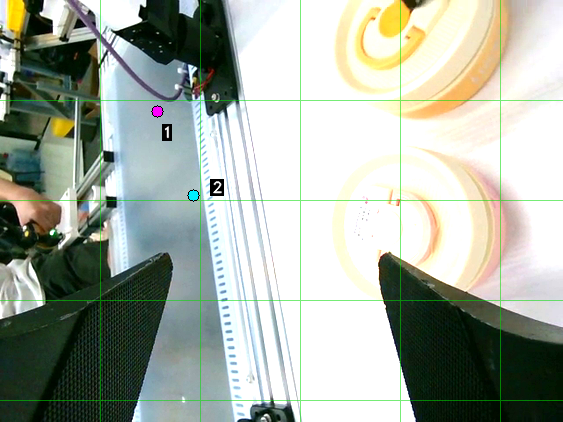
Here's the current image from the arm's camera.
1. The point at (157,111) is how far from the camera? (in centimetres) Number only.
68.8
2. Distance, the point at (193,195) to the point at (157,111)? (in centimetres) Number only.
23.6
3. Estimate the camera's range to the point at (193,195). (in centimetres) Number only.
56.8
